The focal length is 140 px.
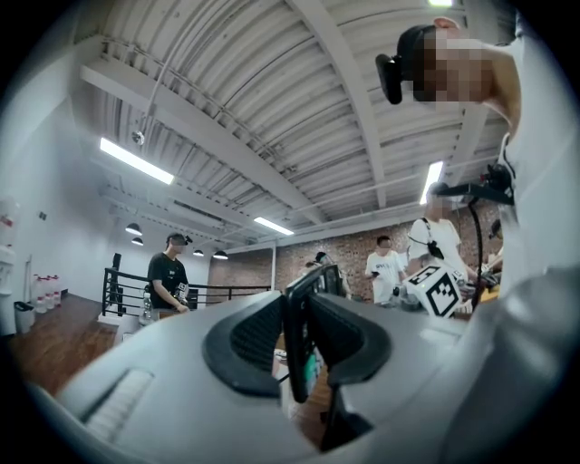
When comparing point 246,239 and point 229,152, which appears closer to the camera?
point 229,152

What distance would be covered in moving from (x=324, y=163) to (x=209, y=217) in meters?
3.15

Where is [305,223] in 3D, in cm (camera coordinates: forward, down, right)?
(449.5, -12.9, 49.1)

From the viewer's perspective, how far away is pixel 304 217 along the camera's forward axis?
4065 millimetres

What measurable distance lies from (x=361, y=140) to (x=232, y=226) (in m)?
4.26

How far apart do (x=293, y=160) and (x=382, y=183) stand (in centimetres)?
160.8

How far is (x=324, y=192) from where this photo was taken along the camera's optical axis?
9.669ft

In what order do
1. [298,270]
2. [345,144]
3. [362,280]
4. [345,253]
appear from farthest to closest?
[298,270]
[345,253]
[362,280]
[345,144]

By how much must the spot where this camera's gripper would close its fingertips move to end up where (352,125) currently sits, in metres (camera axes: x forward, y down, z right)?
(1.368, -1.409, 0.803)

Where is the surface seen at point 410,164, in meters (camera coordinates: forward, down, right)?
(1.927, -1.176, 2.242)

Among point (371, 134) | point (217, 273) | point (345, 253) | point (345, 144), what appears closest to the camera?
point (371, 134)

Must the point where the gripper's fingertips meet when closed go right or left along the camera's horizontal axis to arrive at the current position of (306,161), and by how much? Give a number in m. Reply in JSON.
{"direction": "right", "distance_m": 0.254}

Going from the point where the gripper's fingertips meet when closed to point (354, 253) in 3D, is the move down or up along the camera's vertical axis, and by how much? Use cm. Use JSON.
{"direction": "down", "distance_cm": 63.9}

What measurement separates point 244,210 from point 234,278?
3.59 m

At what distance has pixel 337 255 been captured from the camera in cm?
365.5

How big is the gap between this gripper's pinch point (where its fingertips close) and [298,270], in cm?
430.9

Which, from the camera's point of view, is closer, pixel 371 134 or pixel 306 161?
pixel 371 134

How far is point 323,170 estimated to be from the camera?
232.1cm

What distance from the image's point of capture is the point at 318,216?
356.1 centimetres

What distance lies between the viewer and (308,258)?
4149 millimetres

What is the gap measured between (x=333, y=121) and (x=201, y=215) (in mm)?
3526

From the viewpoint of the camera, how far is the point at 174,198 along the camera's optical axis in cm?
237.2

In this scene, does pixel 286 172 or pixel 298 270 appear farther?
pixel 298 270

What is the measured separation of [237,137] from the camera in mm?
1659

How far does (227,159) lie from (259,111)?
736mm

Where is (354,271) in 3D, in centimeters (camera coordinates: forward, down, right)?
(323.7, 114.2, 164.2)

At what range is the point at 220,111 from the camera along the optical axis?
4.135 feet
